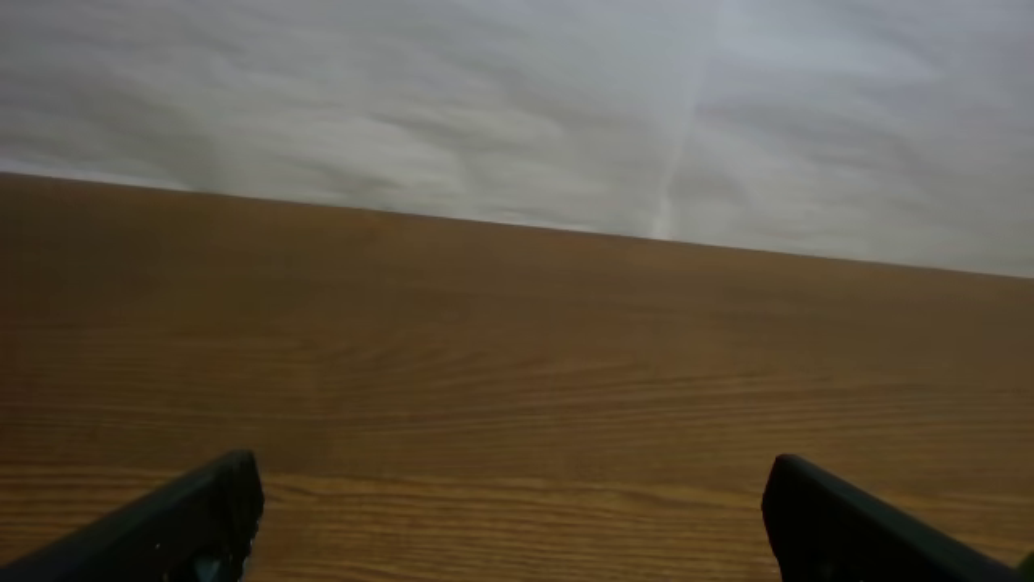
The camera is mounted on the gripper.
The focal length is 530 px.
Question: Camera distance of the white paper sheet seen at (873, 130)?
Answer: approximately 620 mm

